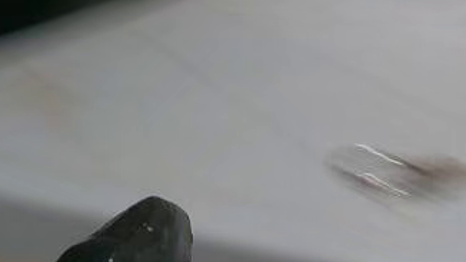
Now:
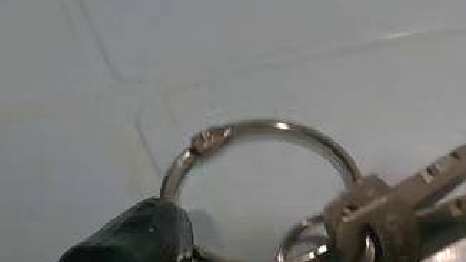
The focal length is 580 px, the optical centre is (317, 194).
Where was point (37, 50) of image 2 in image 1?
[235, 129]
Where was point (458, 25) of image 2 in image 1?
[409, 116]
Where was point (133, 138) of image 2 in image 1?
[291, 147]
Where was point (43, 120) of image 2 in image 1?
[251, 145]
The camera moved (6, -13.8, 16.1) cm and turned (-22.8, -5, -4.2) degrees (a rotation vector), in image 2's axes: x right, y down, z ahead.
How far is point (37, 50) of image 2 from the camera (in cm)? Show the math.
In image 1: (235, 129)
Lens distortion: small
Without the rotation = (235, 129) rotated by (22.8, 5, 4.2) degrees = (294, -133)
Parallax in x = 294 − 37 = 257 px
Pixels from centre = 294 − 317 = -23 px
Depth = (focal length × move right − pixels from centre × move ahead) ÷ parallax = (580 × 6 − (-23) × 16.1) ÷ 257 = (3480 − (-370.3)) ÷ 257 = 3850.3 ÷ 257 = 15.0 cm
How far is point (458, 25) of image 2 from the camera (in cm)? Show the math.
In image 1: (409, 116)
Lens distortion: small
Without the rotation = (409, 116) rotated by (22.8, 5, 4.2) degrees = (496, -141)
Parallax in y = -141 − 25 = -166 px
Pixels from centre = -141 − 194 = -335 px
Depth = (focal length × move down − pixels from centre × move ahead) ÷ parallax = (580 × (-13.8) − (-335) × 16.1) ÷ (-166) = (-8004 − (-5393.5)) ÷ (-166) = -2610.5 ÷ (-166) = 15.7 cm
